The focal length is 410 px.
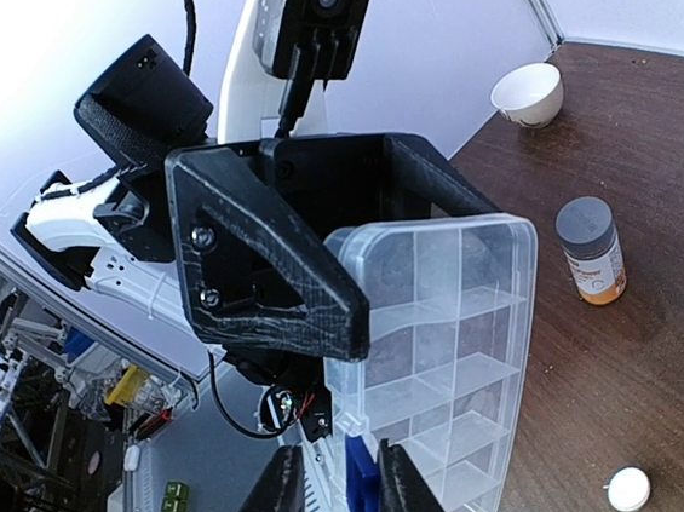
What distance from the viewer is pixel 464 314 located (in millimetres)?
110

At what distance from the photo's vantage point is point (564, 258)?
0.418 metres

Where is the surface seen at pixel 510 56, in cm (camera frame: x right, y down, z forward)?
(33.0, -38.6, 68.9)

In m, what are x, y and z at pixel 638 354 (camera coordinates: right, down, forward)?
(0.272, 0.092, 0.303)

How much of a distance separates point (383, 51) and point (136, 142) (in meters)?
0.532

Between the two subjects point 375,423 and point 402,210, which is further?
point 402,210

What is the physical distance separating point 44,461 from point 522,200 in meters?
3.941

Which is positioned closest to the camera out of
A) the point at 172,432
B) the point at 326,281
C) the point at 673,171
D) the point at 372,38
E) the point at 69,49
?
the point at 326,281

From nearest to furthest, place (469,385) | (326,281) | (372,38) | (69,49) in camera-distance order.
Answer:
1. (326,281)
2. (469,385)
3. (69,49)
4. (372,38)

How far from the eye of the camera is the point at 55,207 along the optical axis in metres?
0.332

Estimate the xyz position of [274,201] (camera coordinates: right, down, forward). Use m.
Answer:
(-0.018, -0.014, 0.108)

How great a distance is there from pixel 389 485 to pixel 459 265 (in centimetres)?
5.7

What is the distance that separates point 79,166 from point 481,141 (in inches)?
25.07

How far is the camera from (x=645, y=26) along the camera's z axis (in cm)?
47.1

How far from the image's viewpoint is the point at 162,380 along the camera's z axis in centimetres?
71.9

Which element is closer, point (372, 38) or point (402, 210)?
point (402, 210)

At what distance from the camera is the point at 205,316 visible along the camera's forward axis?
0.433ft

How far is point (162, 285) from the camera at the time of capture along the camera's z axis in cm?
44.8

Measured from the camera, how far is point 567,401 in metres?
0.327

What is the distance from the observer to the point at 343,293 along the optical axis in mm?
87

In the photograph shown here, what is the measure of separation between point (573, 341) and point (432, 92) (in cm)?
49.0

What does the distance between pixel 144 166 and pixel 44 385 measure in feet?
14.234

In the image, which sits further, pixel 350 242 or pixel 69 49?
pixel 69 49
